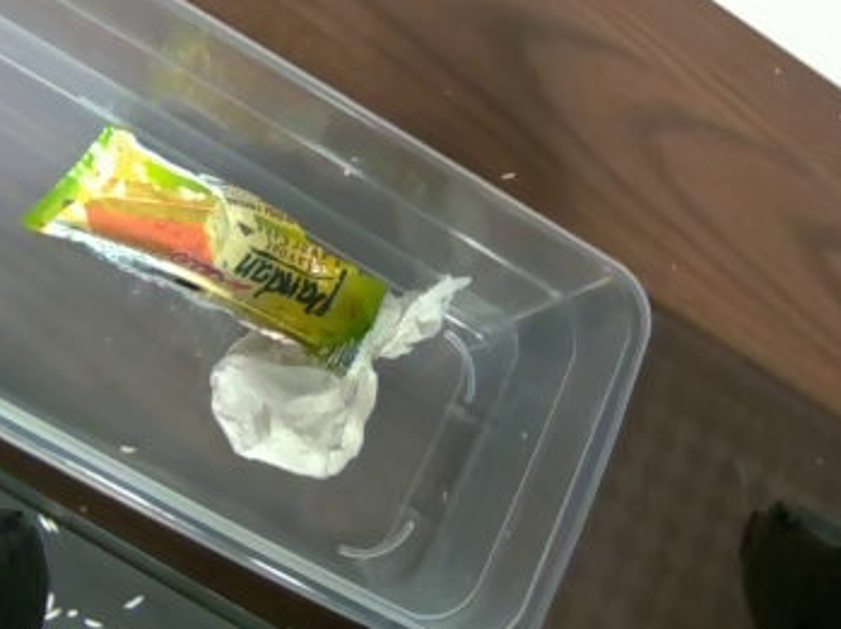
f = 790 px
**How far should the end effector advance along its axis to be level with the yellow-green snack wrapper @ (160,218)?
A. 20.9 cm
B. 37.3 cm**
A.

**Is the white tissue @ (290,406) less than 40 cm from the gripper's fingertips?
A. Yes
B. No**
A.

**Lateral offset, tool tip to the yellow-green snack wrapper @ (160,218)?
A. left 8.8 cm
B. right 8.8 cm**
A.

